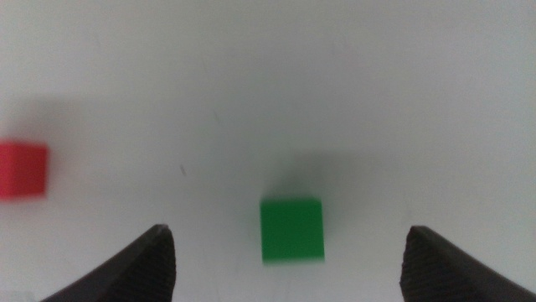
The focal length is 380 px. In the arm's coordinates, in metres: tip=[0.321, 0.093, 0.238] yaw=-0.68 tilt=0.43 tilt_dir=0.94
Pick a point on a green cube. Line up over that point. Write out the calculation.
Green cube: at (291, 228)
Where the gripper would land: (282, 207)
Offset right in the picture ≈ 0.007 m
Offset up in the picture ≈ -0.016 m
Picture right, in the arm's axes = (cos(yaw), sin(yaw)) = (cos(-0.68), sin(-0.68)) = (0.778, -0.629)
Picture up, in the arm's axes = (-sin(yaw), cos(yaw)) = (0.629, 0.778)
Move = offset right × picture right + offset up × picture up = 0.007 × (0.778, -0.629) + (-0.016) × (0.629, 0.778) = (-0.005, -0.017) m
Goal = tip + move = (0.321, 0.093) + (-0.005, -0.017) = (0.316, 0.076) m
Distance to move = √((-0.005)² + (-0.017)²) = 0.018 m
Already lined up (within 0.02 m)? 0.018 < 0.02, so yes
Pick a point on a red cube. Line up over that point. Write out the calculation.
Red cube: at (23, 170)
Where the gripper would land: (282, 207)
Offset right in the picture ≈ -0.209 m
Offset up in the picture ≈ 0.028 m
Picture right, in the arm's axes = (cos(yaw), sin(yaw)) = (cos(-0.68), sin(-0.68)) = (0.778, -0.629)
Picture up, in the arm's axes = (-sin(yaw), cos(yaw)) = (0.629, 0.778)
Move = offset right × picture right + offset up × picture up = -0.209 × (0.778, -0.629) + 0.028 × (0.629, 0.778) = (-0.145, 0.153) m
Goal = tip + move = (0.321, 0.093) + (-0.145, 0.153) = (0.176, 0.246) m
Distance to move = √((-0.145)² + 0.153²) = 0.211 m
Already lined up (within 0.02 m)? 0.211 ≥ 0.02, so no
